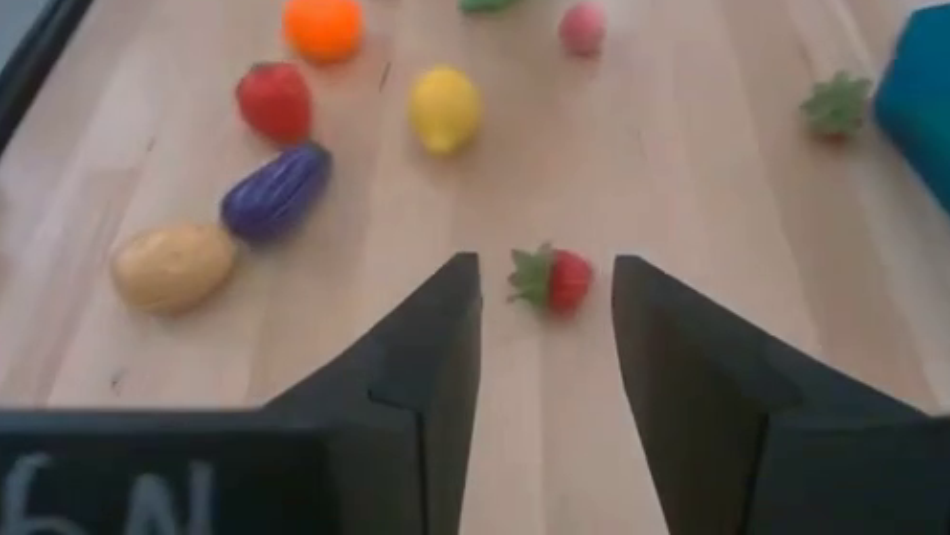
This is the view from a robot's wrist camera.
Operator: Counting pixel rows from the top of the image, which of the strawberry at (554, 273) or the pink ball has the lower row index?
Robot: the pink ball
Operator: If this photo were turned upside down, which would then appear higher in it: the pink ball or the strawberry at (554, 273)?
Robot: the strawberry
